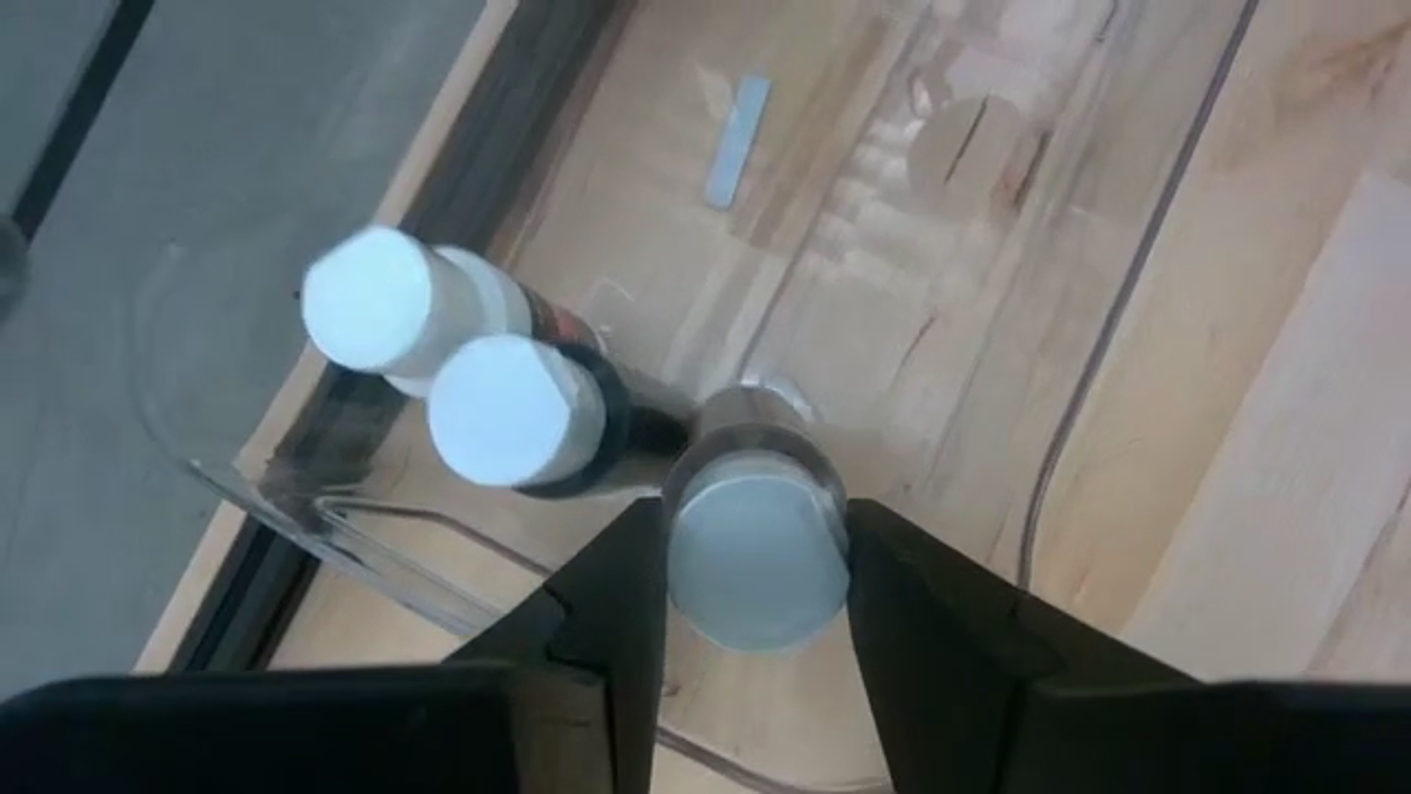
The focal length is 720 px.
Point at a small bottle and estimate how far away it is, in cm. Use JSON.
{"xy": [400, 298], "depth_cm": 12.7}
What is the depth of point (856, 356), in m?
0.216
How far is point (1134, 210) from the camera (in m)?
0.206
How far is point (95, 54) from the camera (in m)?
1.295
